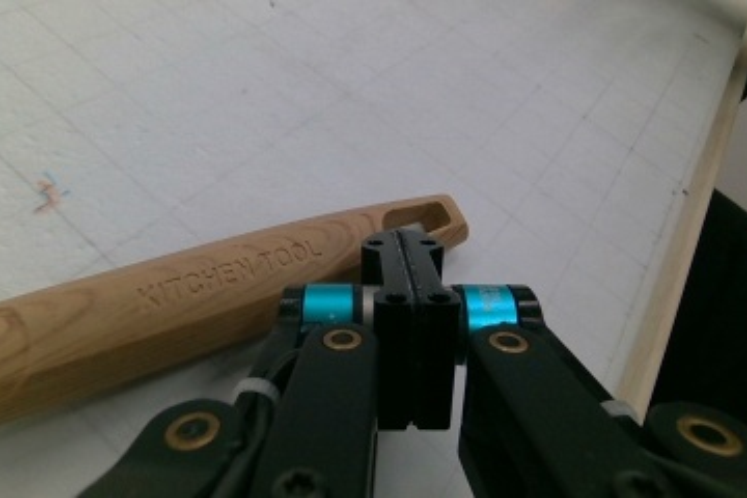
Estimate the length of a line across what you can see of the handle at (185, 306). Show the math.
True span: about 2.3 cm
Opposite edges: (170, 254), (199, 355)
Span in pixels = sqrt((199 - 170)^2 + (355 - 254)^2) = 105 px
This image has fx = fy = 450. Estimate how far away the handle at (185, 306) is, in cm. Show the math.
Distance = focal length * true span / span in pixels = 450 * 2.3 / 105 = 9.9 cm
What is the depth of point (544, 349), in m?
0.067
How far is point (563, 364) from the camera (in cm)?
6.3
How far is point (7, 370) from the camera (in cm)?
7.8
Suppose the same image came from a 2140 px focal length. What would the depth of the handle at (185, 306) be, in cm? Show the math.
Distance = focal length * true span / span in pixels = 2140 * 2.3 / 105 = 46.9 cm
